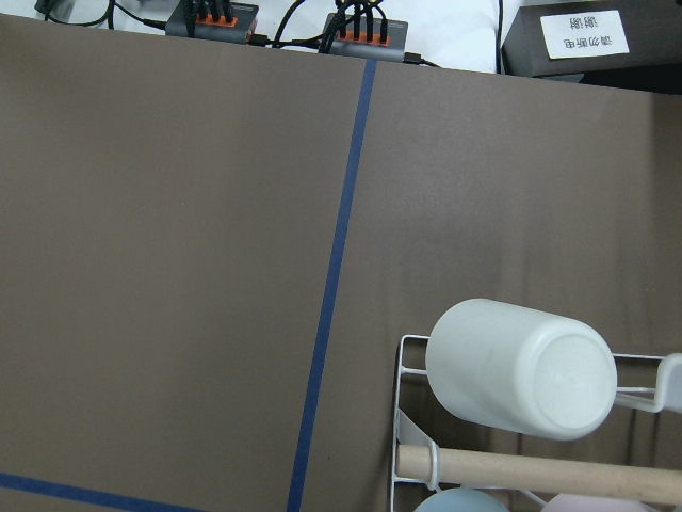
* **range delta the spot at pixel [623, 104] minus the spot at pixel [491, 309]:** 6.4 in.
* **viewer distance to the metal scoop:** No metal scoop in view.
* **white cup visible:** Yes.
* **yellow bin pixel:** No yellow bin visible.
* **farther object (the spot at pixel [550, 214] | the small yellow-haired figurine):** Small yellow-haired figurine not found.
